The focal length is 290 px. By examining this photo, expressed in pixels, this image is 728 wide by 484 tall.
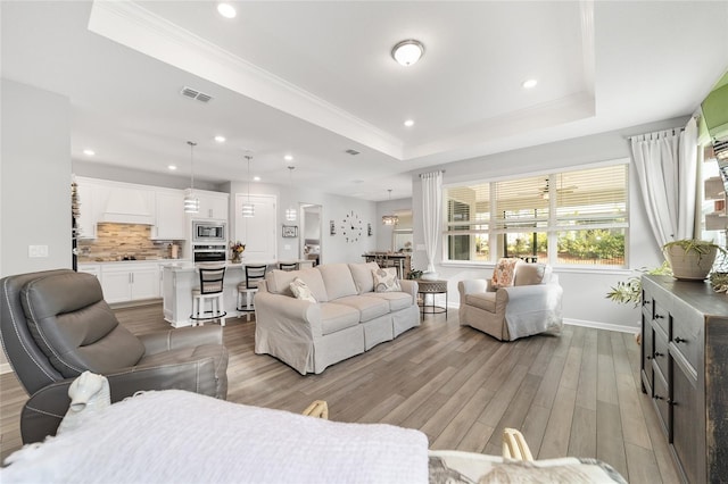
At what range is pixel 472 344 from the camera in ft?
11.2

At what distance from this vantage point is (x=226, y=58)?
2.71 metres

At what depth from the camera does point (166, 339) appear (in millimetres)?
2062

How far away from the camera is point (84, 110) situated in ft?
10.8

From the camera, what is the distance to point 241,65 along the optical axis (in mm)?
2822

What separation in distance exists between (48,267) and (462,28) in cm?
440

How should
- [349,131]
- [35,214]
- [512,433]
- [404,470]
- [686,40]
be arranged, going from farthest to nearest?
1. [349,131]
2. [35,214]
3. [686,40]
4. [512,433]
5. [404,470]

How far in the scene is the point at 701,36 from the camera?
205cm

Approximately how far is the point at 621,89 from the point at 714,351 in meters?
2.86

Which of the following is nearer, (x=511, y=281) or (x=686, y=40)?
(x=686, y=40)

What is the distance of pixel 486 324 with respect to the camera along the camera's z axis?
12.1 ft

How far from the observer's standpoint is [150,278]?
5.80 metres

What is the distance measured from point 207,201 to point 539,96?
21.0 feet

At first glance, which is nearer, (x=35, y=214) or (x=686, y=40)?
(x=686, y=40)

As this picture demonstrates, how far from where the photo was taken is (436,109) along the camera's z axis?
375 centimetres

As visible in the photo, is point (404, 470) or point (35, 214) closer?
point (404, 470)

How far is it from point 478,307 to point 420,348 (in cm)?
109

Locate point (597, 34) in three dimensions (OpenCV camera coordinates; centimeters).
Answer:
(170, -151, 209)

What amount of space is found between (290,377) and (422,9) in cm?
322

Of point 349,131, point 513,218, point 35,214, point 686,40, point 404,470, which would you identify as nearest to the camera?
point 404,470

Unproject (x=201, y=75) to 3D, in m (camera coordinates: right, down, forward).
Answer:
(-1.45, -1.49, 2.57)

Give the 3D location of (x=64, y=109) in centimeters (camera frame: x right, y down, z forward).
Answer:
(-305, -135, 292)

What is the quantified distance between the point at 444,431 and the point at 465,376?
86cm
